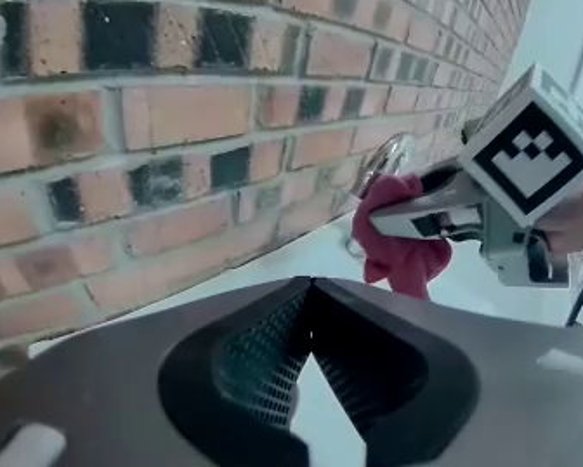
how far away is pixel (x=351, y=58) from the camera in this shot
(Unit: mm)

249 millimeters

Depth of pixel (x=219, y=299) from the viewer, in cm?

10.0 centimeters

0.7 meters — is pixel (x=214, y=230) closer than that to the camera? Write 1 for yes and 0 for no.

1

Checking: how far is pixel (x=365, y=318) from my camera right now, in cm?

8.5 centimeters

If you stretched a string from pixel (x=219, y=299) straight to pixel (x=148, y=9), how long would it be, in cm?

17.2 centimeters

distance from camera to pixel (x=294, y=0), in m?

0.162 meters

